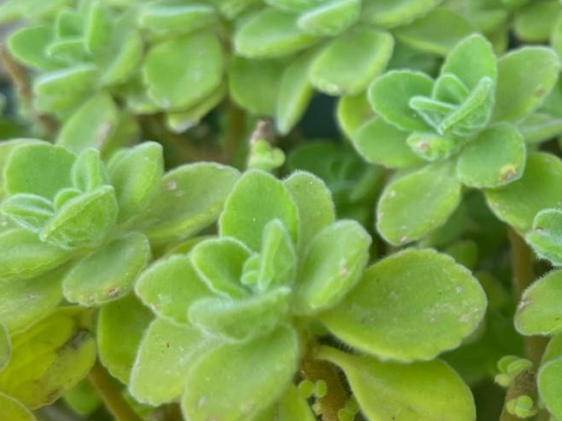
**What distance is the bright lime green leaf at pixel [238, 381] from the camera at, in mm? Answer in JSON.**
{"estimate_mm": 205}

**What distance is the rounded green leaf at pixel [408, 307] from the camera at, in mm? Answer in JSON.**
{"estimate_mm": 216}

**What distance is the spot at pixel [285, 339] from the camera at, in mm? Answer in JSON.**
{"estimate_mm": 210}

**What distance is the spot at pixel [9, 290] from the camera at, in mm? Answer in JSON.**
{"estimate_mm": 229}

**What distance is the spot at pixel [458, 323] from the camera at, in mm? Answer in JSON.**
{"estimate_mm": 211}

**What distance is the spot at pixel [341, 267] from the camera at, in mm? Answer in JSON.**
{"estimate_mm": 206}

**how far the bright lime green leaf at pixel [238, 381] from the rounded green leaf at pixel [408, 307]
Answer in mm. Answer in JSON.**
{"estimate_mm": 29}

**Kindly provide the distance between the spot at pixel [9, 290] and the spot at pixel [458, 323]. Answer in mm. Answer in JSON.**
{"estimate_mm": 75}

